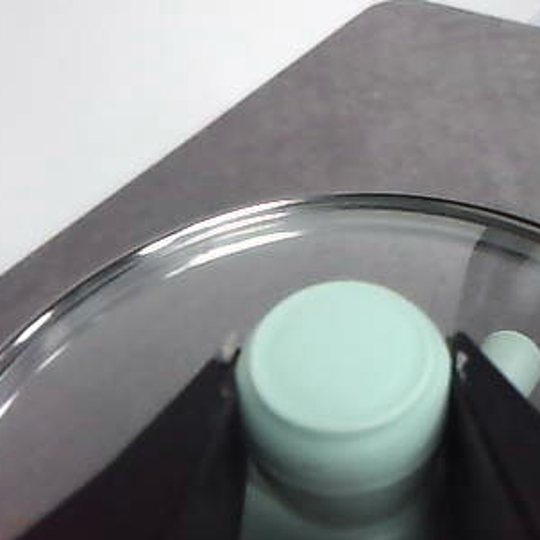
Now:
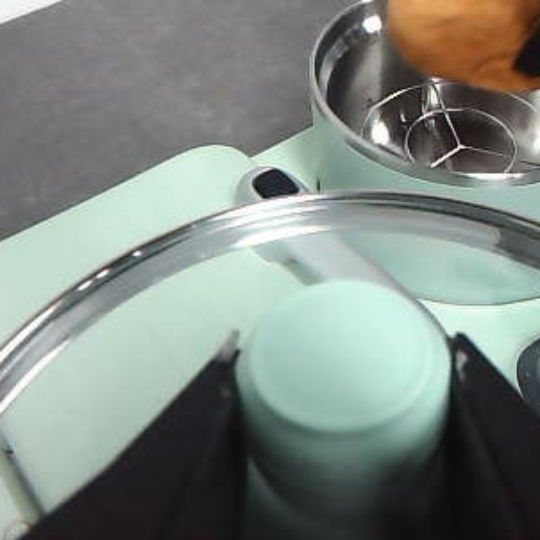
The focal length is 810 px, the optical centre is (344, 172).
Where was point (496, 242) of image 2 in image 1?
moved
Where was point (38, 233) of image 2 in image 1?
out of view
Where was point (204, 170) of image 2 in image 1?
out of view
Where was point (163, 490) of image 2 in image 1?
on the gripper
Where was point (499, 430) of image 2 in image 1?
on the gripper
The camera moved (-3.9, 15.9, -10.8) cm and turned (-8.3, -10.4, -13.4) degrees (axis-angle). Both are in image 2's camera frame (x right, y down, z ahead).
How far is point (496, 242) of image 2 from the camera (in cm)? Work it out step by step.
In image 1: it moved, so can't triangulate
Estimated depth: about 19.2 cm
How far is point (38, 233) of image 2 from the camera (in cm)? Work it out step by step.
In image 1: out of view, so can't triangulate
Estimated depth: about 40.2 cm
